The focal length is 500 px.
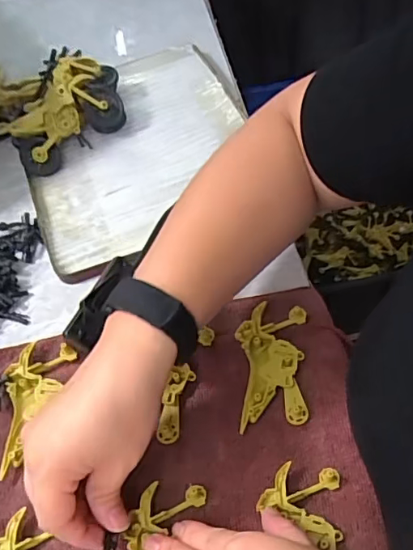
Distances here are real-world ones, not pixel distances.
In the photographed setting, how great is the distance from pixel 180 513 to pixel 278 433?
87 millimetres

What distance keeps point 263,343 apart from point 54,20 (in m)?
0.660

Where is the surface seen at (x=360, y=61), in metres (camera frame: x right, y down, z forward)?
(0.101, -0.133, 0.335)

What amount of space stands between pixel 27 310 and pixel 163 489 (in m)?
0.214

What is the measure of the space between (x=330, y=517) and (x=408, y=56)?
0.285m

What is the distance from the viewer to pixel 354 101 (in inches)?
13.01

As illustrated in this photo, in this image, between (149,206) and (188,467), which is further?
(149,206)

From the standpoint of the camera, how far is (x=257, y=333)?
39.0 centimetres

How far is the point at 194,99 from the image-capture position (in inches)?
24.17

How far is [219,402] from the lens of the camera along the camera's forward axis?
0.368m

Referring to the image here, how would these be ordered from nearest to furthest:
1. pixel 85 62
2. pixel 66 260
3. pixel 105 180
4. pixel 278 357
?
pixel 278 357, pixel 66 260, pixel 105 180, pixel 85 62

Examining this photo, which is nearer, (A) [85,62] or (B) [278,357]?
(B) [278,357]

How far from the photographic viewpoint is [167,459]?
0.345m

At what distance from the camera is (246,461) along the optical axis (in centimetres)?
33.2

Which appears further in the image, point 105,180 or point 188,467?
point 105,180

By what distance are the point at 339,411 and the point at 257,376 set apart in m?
0.067

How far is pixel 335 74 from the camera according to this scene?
1.125 feet

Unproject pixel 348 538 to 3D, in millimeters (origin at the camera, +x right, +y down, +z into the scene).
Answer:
(89, 166, 283)

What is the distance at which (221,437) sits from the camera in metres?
0.348

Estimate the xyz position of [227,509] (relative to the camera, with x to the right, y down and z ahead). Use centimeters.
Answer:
(1.4, 15.9, 31.5)

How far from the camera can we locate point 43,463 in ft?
0.874

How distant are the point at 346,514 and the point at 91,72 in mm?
519

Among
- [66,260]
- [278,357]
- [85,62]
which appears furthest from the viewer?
[85,62]
